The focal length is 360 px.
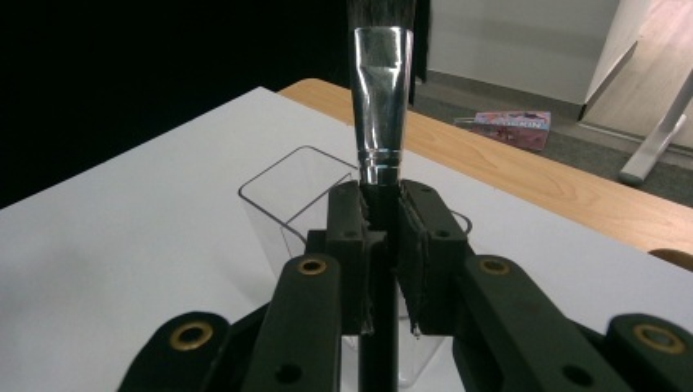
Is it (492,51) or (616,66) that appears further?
(616,66)

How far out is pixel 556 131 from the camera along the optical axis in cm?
145.9

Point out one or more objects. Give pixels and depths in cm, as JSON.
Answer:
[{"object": "silver ferrule", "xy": [381, 98], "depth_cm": 9.2}, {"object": "holder", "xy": [286, 196], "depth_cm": 24.9}]

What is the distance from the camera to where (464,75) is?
1742 mm

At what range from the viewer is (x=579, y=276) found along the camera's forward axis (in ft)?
0.854

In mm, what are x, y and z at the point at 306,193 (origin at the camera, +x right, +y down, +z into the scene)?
(-28, -2, 262)

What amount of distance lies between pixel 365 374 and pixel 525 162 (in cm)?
36.8

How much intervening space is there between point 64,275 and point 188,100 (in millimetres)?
790

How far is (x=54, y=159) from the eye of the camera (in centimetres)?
82.7

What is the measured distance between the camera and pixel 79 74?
79.8 centimetres

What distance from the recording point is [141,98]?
90.6 centimetres

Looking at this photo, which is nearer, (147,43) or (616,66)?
(147,43)

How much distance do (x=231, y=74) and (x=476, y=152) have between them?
35.06 inches

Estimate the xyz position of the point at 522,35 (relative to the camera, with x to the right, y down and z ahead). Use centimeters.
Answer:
(73.4, -66.9, 145.8)

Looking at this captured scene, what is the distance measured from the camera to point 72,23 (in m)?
0.764

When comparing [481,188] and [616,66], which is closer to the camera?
[481,188]

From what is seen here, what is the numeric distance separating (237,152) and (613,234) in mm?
397

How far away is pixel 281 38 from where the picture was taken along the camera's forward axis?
3.865ft
